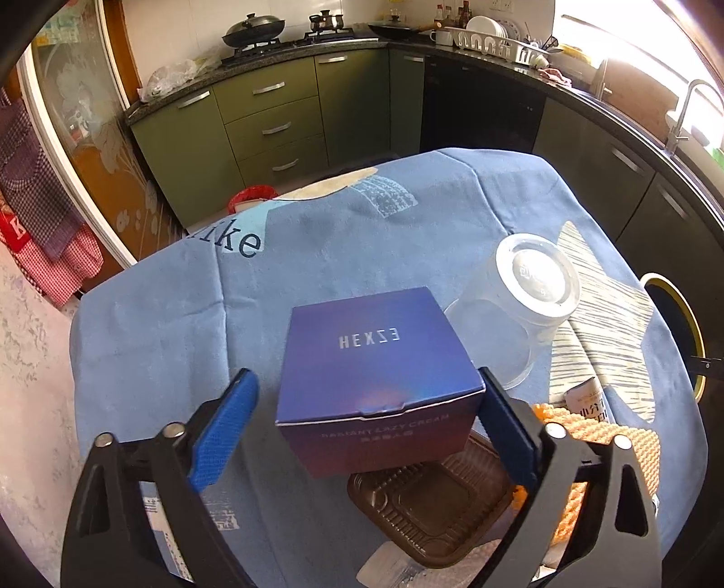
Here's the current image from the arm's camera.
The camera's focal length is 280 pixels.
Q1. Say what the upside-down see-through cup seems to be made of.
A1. Clear plastic

Q2. Of the brown plastic tray near column 430, row 506 and the blue-clothed table near column 149, row 316, which is a longer way from the camera?
A2. the blue-clothed table

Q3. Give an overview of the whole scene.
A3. A table covered with a blue cloth stands in a kitchen, holding a shiny blue-purple box, a clear plastic cup, a brown tray and an orange textured item. Two gripper fingers reach in from the bottom, on either side of the box. Behind the table are green and dark cabinets, a stove with cookware, a dish rack and a sink.

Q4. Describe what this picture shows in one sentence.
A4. A gripper with two dark, blue-padded fingers is positioned around a blue and purple box on a cloth-covered table in a kitchen.

Q5. How far into the scene is the point at column 306, row 344, counting from the camera? Report lengths in inches.
A5. around 4.7 inches

